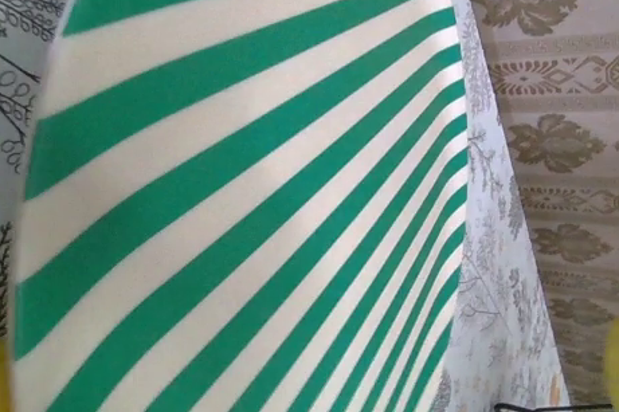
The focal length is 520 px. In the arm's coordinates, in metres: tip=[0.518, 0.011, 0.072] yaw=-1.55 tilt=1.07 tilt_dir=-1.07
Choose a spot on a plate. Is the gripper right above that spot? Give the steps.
Plate: pixel (247, 172)
Spot straight below the gripper: (164, 307)
Gap right in the picture ≈ 0.029 m
Gap up in the picture ≈ 0.028 m
Picture right, in the arm's axes = (cos(yaw), sin(yaw)) = (cos(-1.55), sin(-1.55)) = (0.021, -1.000)
Picture up, in the arm's axes = (-sin(yaw), cos(yaw)) = (1.000, 0.021)
Move = gap right × picture right + gap up × picture up = 0.029 × (0.021, -1.000) + 0.028 × (1.000, 0.021) = (0.029, -0.028) m
Goal = tip + move = (0.518, 0.011) + (0.029, -0.028) = (0.547, -0.017) m
Distance to move = √(0.029² + (-0.028)²) = 0.040 m
Lined up (within 0.02 m)? 0.040 ≥ 0.02, so no
